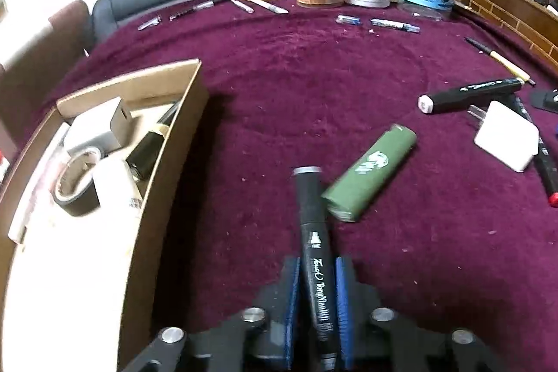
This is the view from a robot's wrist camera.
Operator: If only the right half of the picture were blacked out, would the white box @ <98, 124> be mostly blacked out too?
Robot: No
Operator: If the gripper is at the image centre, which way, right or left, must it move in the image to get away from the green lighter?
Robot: Left
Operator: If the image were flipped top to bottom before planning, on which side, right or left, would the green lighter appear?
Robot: Right
